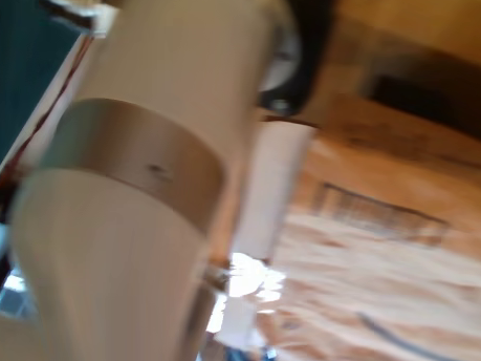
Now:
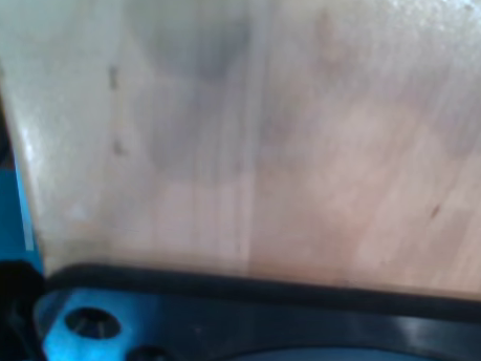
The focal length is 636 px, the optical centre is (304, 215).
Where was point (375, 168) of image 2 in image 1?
out of view
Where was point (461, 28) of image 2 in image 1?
out of view
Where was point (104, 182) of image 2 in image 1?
out of view
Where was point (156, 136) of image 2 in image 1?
out of view
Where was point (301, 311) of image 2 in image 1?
out of view
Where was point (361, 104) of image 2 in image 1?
out of view
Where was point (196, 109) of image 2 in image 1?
out of view
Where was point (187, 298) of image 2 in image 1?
out of view
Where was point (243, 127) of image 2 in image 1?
out of view
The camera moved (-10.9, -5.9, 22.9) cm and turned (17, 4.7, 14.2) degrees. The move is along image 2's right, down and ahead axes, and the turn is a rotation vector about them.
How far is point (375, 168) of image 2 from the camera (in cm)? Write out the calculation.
Same point in image 1: out of view, so can't triangulate
Depth ~ 11.3 cm
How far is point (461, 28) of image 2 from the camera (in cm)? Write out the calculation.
Same point in image 1: out of view, so can't triangulate
Depth ~ 9.4 cm
